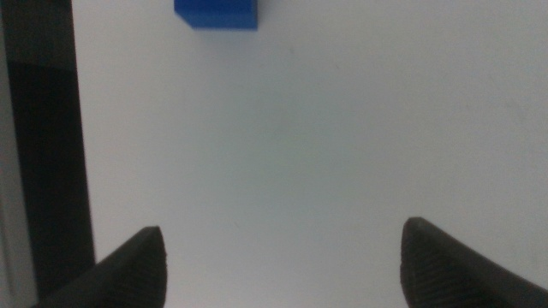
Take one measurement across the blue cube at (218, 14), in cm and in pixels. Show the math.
True span ~ 4.8 cm
Edge pixels: (180, 14), (256, 14)
Span in pixels = 256 - 180 = 76 px
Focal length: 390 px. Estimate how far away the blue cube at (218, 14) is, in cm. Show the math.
Depth = focal length * true span / span in pixels = 390 * 4.8 / 76 = 24.6 cm
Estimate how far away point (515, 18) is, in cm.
28.5
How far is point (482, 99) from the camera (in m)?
0.293
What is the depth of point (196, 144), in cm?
30.7
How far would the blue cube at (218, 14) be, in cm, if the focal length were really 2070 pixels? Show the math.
Depth = focal length * true span / span in pixels = 2070 * 4.8 / 76 = 130.7 cm
